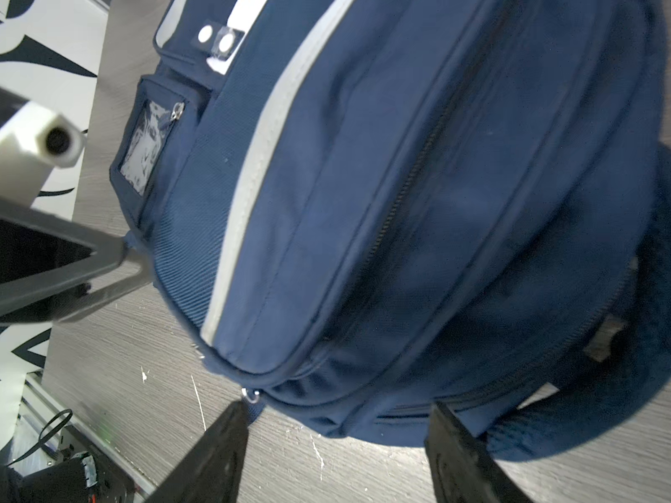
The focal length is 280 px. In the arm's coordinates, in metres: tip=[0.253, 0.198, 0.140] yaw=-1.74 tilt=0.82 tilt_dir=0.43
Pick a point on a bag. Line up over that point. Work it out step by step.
Bag: pixel (399, 182)
Going straight down, the gripper lands at: (429, 357)
Gap right in the picture ≈ 0.024 m, after correcting for the viewing angle (in raw pixels, the point is left of the landing spot)
Gap up in the picture ≈ 0.073 m
Picture right, in the arm's axes = (cos(yaw), sin(yaw)) = (cos(-1.74), sin(-1.74)) = (-0.168, -0.986)
Picture up, in the arm's axes = (-sin(yaw), cos(yaw)) = (0.986, -0.168)
Move = gap right × picture right + gap up × picture up = 0.024 × (-0.168, -0.986) + 0.073 × (0.986, -0.168) = (0.068, -0.036) m
Target = tip + move = (0.253, 0.198) + (0.068, -0.036) = (0.321, 0.162) m
Distance to move = √(0.068² + (-0.036)²) = 0.077 m
Lined up already (within 0.02 m)? 0.077 ≥ 0.02, so no
